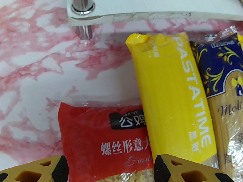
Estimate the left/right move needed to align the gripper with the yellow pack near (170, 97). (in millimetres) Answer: right: 68 mm
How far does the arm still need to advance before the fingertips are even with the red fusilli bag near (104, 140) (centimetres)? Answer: approx. 6 cm
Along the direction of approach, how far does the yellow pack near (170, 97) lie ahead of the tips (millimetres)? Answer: approx. 76 mm
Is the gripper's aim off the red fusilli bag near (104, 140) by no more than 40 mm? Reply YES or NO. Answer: NO
